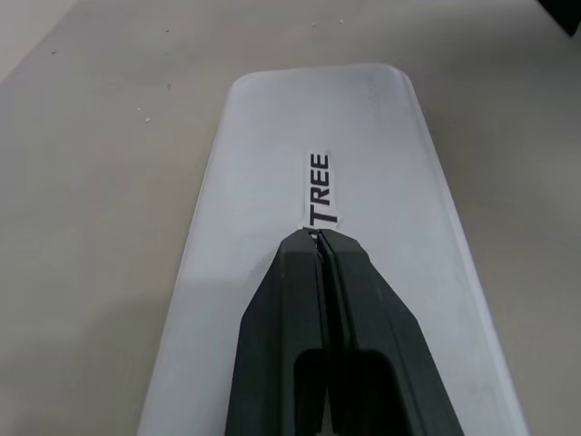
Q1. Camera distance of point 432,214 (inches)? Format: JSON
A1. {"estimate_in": 4.2}

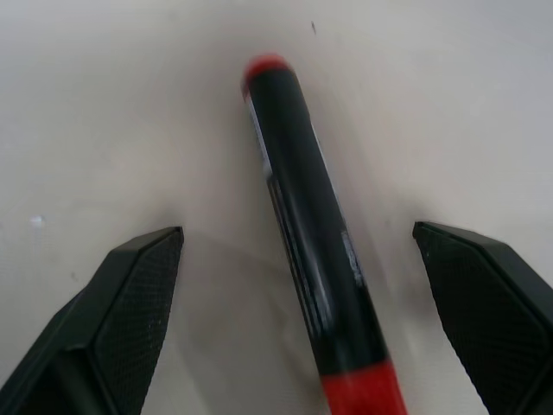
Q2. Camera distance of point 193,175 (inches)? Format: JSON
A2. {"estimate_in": 4.2}

